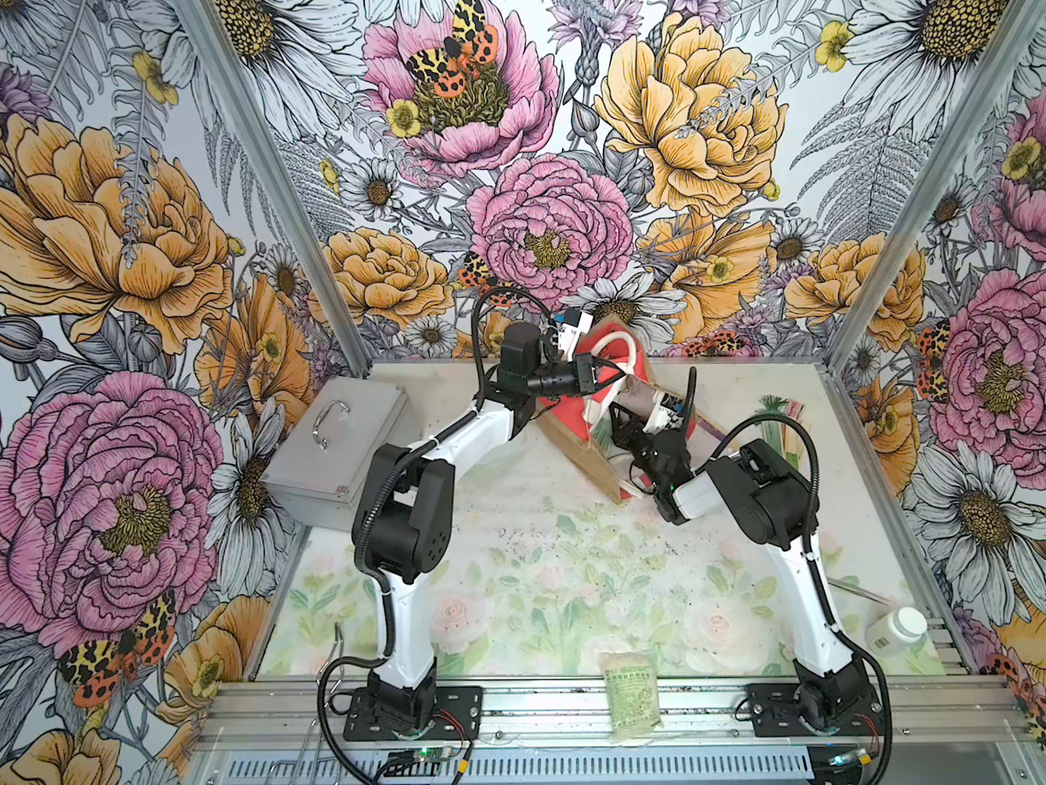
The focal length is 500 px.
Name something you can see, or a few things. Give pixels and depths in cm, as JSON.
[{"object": "grey metal box with handle", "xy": [359, 418], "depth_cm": 92.4}]
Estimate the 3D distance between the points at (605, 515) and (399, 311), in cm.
67.1
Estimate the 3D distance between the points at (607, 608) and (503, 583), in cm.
19.0
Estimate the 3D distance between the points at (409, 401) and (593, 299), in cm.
46.0
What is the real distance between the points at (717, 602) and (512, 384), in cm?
51.8
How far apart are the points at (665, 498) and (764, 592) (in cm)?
24.1
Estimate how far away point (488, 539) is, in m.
0.943
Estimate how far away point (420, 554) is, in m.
0.532
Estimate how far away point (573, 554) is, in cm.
91.7
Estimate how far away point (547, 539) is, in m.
0.941
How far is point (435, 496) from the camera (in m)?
0.534
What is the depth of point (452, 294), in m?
1.127
